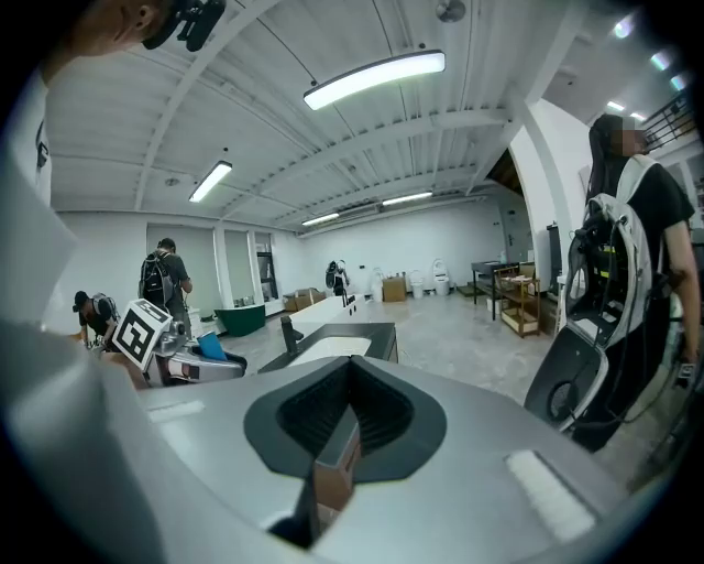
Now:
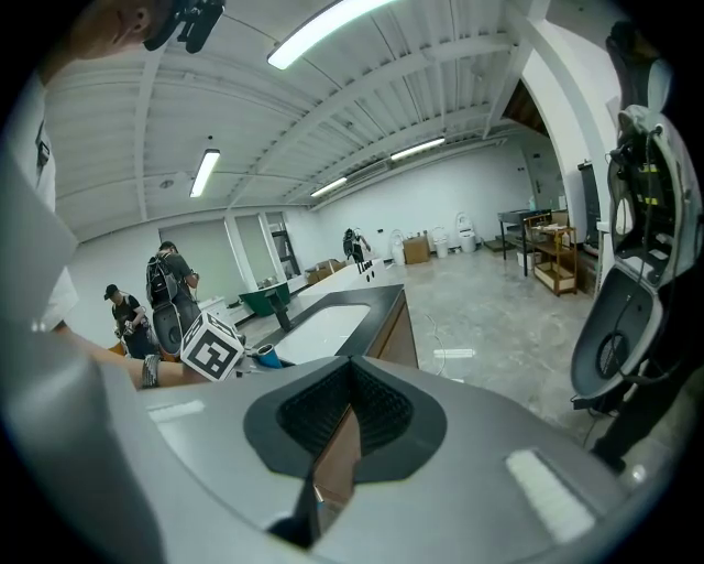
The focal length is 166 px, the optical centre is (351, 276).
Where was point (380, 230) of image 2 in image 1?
[361, 266]
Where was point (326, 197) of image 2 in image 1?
[315, 228]
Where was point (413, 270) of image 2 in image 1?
[389, 308]
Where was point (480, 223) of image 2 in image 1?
[454, 269]
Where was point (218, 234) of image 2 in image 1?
[204, 242]
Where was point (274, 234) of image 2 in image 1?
[259, 253]
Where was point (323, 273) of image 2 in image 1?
[302, 301]
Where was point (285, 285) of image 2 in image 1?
[262, 308]
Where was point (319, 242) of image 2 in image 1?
[301, 270]
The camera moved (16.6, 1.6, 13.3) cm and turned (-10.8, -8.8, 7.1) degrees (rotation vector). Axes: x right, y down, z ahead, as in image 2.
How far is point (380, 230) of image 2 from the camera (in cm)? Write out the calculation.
Match in image 1: (361, 266)
Lens distortion: small
Corrected for the turn = (361, 266) rotated by (10.8, 8.8, -7.1) degrees = (384, 230)
Disparity in x = 384 - 380 = 4 px, too small to triangulate
Depth by eye ≈ 510.2 cm
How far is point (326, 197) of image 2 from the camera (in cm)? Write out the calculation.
Match in image 1: (315, 228)
Lens distortion: small
Corrected for the turn = (315, 228) rotated by (10.8, 8.8, -7.1) degrees = (332, 197)
Disparity in x = 332 - 326 = 6 px, too small to triangulate
Depth by eye ≈ 532.6 cm
